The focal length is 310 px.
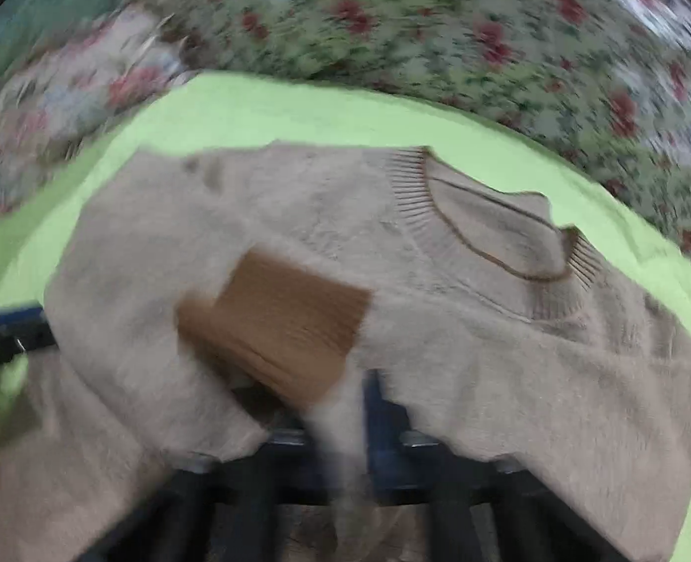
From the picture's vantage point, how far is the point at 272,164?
0.219 metres

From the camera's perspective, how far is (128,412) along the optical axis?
0.118 m

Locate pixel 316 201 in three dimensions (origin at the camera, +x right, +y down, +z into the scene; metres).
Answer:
(-0.019, -0.053, 0.197)

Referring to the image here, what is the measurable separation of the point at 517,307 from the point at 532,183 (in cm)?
13.1

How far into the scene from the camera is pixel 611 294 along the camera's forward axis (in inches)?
5.98

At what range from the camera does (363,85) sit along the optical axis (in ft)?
0.996

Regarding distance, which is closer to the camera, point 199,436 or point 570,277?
point 199,436

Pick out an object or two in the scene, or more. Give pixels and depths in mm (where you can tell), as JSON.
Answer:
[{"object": "beige knit sweater", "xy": [478, 321], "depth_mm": 152}, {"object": "green sheet", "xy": [303, 107], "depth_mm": 272}, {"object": "brown cuff", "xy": [283, 316]}]

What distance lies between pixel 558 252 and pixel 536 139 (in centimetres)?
16.3

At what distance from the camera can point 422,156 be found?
20.6 centimetres

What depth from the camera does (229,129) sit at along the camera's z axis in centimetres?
26.1

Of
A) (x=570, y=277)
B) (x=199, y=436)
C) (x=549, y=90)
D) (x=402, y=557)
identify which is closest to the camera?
(x=402, y=557)

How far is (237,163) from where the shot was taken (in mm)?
215

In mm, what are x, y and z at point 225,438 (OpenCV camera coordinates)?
(-56, 72, 120)

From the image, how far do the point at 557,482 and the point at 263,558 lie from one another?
0.504 feet

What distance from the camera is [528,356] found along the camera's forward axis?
14.3cm

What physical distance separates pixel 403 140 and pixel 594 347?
8.45 inches

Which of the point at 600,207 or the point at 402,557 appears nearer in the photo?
the point at 402,557
